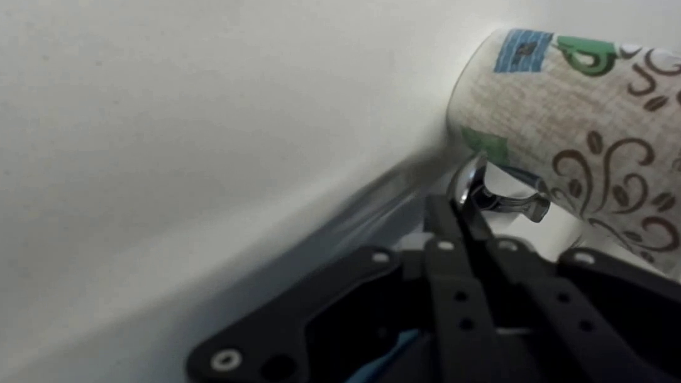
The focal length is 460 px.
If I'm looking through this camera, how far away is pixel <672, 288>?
around 10.3 cm

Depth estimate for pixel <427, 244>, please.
around 12.8 cm

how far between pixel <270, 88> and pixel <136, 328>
around 8.8 cm

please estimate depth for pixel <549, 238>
around 44.1 cm

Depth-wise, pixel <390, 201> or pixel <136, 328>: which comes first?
pixel <136, 328>

